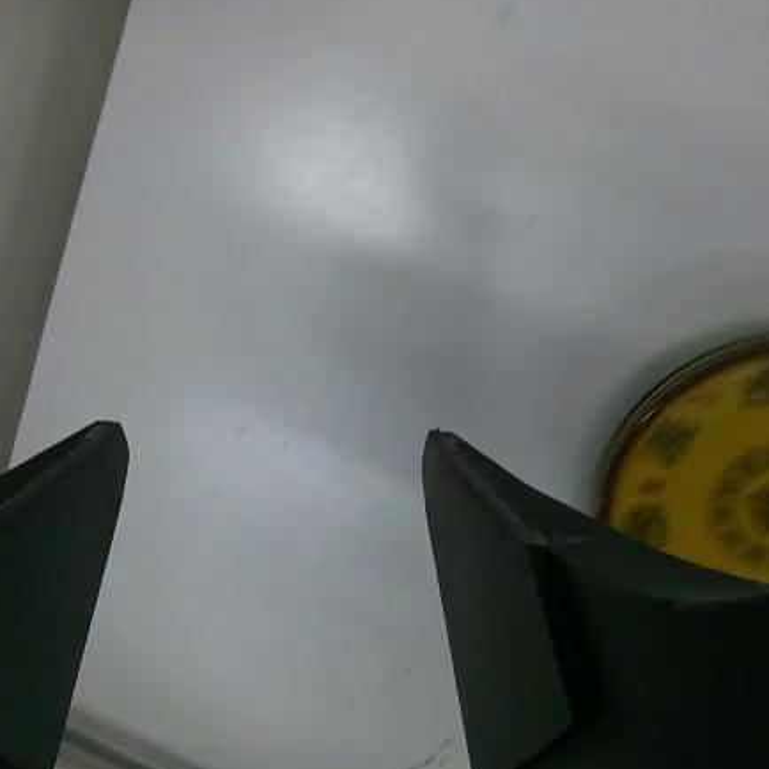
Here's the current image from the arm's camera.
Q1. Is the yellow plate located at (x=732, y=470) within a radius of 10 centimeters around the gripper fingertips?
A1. No.

